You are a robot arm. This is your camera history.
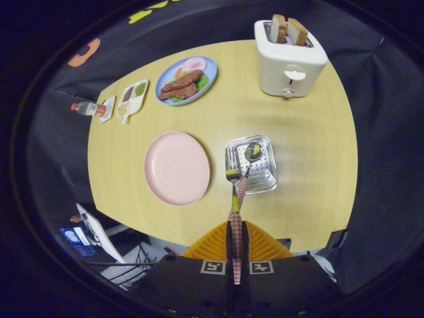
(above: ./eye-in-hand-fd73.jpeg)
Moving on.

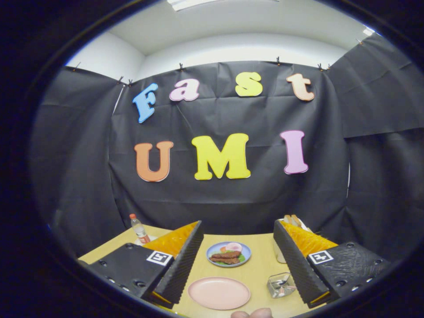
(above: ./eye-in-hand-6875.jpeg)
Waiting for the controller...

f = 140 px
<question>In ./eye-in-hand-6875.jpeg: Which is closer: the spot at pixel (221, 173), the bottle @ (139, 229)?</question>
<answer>bottle @ (139, 229)</answer>
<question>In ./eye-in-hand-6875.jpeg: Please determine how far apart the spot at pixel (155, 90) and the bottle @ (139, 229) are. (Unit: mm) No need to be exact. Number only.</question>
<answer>1124</answer>
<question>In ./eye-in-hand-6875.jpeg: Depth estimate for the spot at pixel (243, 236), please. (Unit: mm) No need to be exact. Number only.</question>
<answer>659</answer>
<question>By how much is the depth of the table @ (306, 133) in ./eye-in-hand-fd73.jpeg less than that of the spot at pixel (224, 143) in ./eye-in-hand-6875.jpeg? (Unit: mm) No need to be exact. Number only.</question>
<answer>568</answer>
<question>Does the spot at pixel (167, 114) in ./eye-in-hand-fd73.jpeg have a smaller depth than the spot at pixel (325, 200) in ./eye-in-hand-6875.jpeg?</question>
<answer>Yes</answer>
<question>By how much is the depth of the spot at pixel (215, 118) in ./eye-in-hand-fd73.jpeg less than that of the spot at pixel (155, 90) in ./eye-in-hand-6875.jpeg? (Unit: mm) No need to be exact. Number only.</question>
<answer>641</answer>
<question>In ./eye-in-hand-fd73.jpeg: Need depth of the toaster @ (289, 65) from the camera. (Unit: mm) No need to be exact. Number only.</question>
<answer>157</answer>
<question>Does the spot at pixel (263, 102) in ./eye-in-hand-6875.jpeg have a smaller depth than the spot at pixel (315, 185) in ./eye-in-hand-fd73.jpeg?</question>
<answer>No</answer>
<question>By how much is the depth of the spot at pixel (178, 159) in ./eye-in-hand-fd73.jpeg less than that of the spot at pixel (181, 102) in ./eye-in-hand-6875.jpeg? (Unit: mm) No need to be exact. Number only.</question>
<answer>555</answer>
